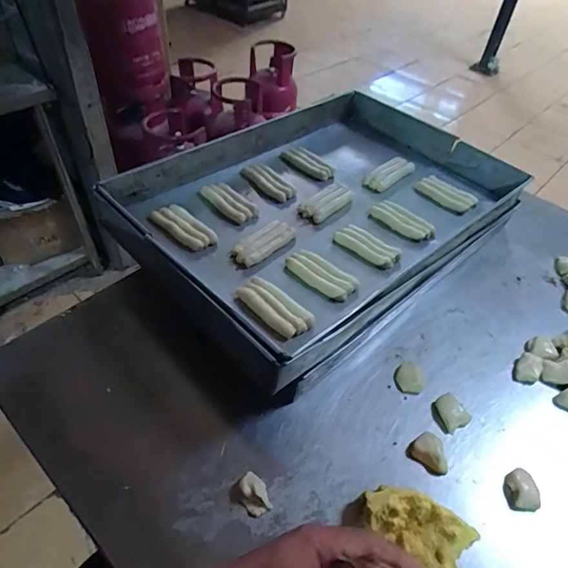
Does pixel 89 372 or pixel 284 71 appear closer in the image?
pixel 89 372

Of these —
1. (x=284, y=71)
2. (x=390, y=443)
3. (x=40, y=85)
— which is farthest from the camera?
(x=284, y=71)

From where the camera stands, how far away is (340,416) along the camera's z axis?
54.3cm

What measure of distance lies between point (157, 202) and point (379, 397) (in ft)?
1.565

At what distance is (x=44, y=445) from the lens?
1.996 ft

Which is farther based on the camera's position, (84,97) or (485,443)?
(84,97)

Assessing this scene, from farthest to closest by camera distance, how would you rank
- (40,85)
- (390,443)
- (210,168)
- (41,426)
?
(40,85), (210,168), (41,426), (390,443)

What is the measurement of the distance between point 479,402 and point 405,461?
0.147 metres

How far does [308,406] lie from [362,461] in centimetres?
9.1

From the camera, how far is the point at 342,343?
0.531 meters

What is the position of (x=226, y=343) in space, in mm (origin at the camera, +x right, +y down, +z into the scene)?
(-94, 97, 691)

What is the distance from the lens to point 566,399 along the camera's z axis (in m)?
0.582

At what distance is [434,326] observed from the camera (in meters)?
0.666

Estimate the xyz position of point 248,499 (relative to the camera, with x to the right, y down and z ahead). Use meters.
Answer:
(-0.038, 0.230, 0.456)

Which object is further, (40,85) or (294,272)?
(40,85)

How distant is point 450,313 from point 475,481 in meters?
0.266

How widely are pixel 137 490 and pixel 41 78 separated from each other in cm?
142.6

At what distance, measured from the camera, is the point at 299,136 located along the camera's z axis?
0.898 meters

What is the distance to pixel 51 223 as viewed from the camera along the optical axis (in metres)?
1.770

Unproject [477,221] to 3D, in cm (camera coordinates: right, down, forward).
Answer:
(30.0, -9.7, 66.2)

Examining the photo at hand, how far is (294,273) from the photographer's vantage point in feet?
2.003

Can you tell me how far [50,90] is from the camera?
4.527 feet

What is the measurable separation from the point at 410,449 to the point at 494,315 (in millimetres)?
304
